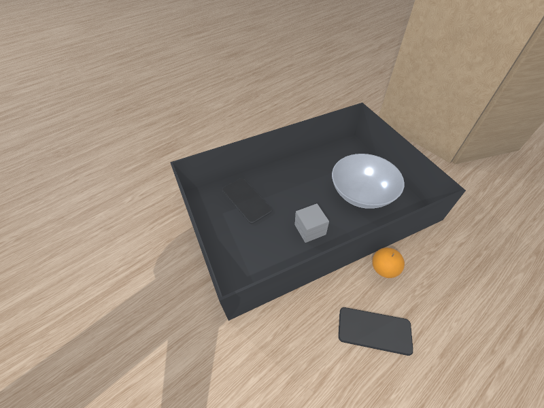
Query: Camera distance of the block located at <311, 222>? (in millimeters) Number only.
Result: 690
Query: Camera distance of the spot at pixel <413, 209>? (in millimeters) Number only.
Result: 783
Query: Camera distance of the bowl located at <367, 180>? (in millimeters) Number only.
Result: 842
